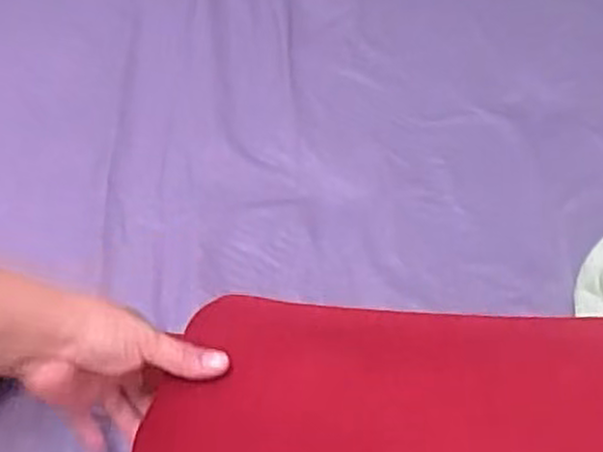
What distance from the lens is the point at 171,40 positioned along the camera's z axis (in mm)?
842

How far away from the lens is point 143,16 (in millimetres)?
852

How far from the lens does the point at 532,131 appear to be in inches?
30.79

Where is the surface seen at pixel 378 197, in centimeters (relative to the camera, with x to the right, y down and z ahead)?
(7.7, -3.1, 72.2)

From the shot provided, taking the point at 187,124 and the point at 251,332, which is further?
the point at 187,124

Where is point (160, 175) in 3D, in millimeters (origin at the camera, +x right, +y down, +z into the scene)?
(-133, -51, 716)

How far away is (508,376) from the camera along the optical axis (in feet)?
1.569

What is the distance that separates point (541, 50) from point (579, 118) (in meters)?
0.104

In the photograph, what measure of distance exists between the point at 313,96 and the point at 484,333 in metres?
0.377

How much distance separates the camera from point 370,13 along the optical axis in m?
0.837

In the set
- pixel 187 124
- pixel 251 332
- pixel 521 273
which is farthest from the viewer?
pixel 187 124

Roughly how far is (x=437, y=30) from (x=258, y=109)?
23.8cm

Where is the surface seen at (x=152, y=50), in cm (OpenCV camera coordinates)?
(-16.9, -20.3, 83.5)

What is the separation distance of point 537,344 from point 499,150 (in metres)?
0.324

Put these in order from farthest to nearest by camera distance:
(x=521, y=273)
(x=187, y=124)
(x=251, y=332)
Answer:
(x=187, y=124), (x=521, y=273), (x=251, y=332)

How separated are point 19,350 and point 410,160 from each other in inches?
16.65

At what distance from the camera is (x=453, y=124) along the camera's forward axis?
2.541 feet

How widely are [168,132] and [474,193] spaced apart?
319 millimetres

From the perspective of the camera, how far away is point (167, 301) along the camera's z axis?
2.234ft

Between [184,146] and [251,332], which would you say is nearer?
[251,332]

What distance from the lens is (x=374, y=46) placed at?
0.818 metres

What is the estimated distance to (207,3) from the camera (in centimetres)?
85.6
